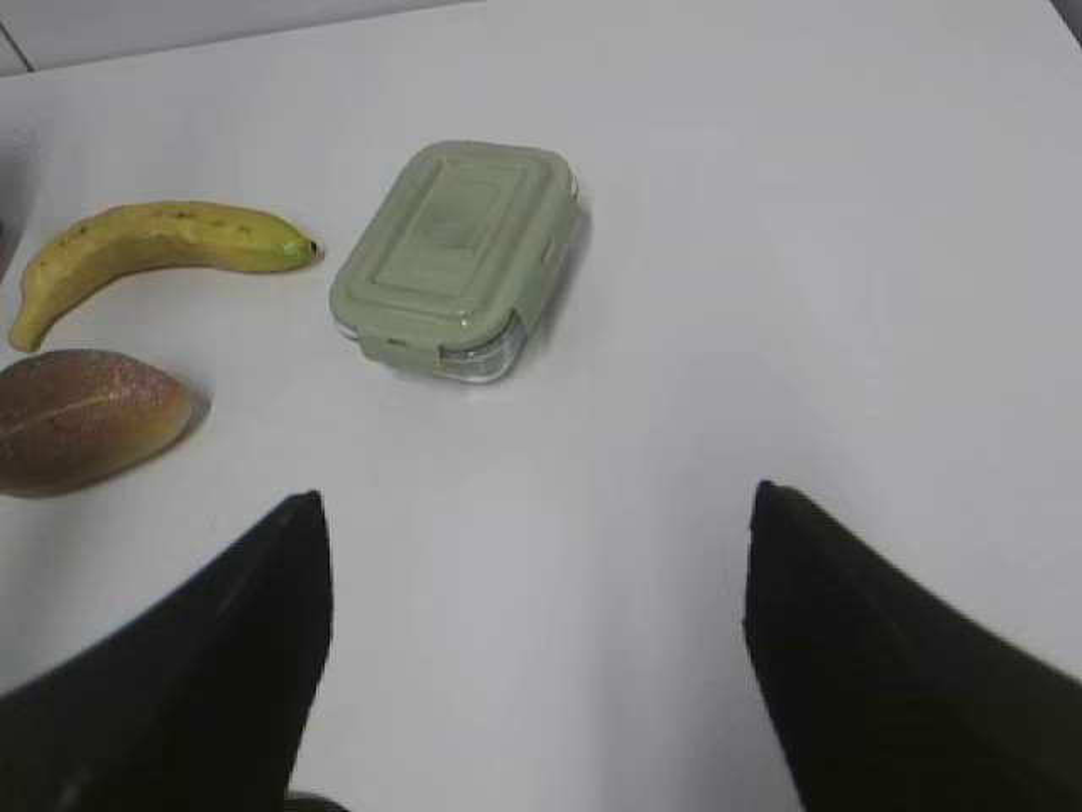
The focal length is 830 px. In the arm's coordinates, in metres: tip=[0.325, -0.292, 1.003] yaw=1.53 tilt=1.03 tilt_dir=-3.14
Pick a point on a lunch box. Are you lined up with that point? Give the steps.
Lunch box: at (453, 254)
Where the gripper would land, going straight down: (575, 798)
Gap right in the picture: about -0.051 m
Gap up in the picture: about 0.241 m
Picture right, in the arm's axes = (cos(yaw), sin(yaw)) = (cos(1.53), sin(1.53)) = (0.041, 0.999)
Picture up, in the arm's axes = (-sin(yaw), cos(yaw)) = (-0.999, 0.041)
Move = gap right * picture right + gap up * picture up = -0.051 * (0.041, 0.999) + 0.241 * (-0.999, 0.041) = (-0.243, -0.041) m
Target = tip + move = (0.325, -0.292) + (-0.243, -0.041) = (0.082, -0.333) m
Length of the move = sqrt((-0.243)^2 + (-0.041)^2) = 0.246 m
Lined up (within 0.02 m)? 0.246 >= 0.02, so no
